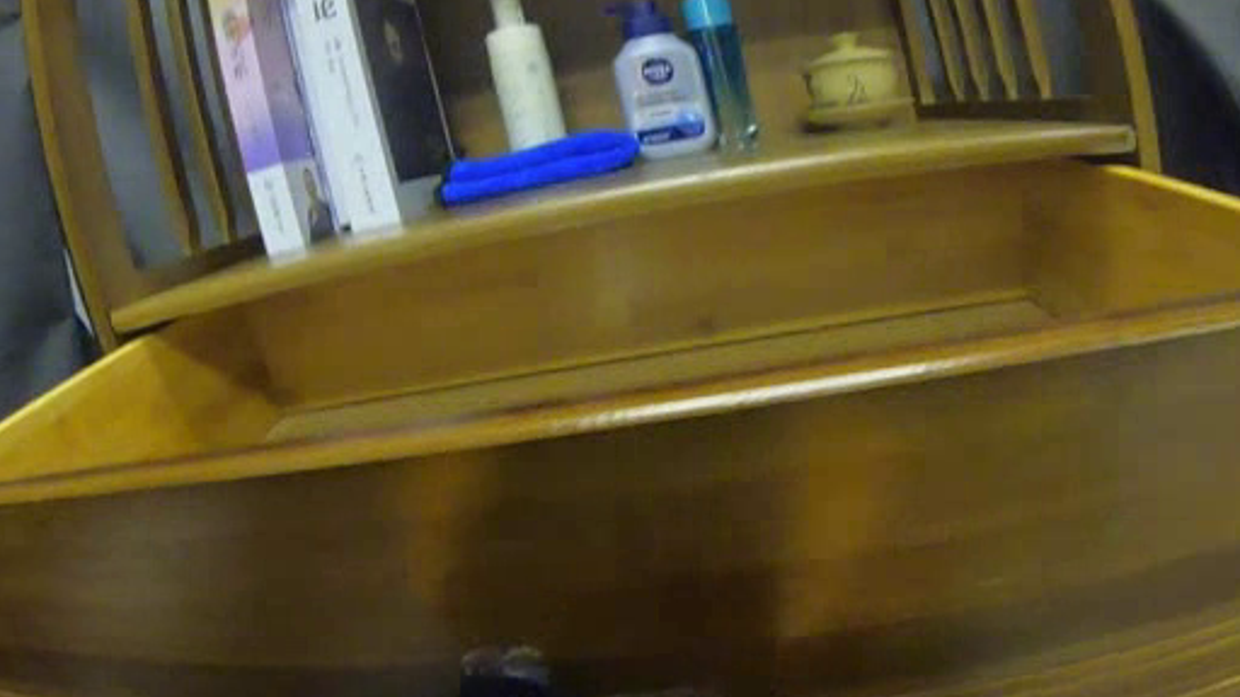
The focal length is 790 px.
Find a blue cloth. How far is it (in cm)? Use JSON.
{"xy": [541, 165], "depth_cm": 49.6}
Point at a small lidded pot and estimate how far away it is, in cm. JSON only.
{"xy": [851, 83], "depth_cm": 49.5}
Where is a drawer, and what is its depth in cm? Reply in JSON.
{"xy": [698, 531], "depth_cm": 14.1}
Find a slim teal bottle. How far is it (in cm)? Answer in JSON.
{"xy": [720, 66], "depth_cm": 51.7}
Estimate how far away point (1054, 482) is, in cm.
13.0
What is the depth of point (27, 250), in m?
0.762
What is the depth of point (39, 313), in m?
0.779
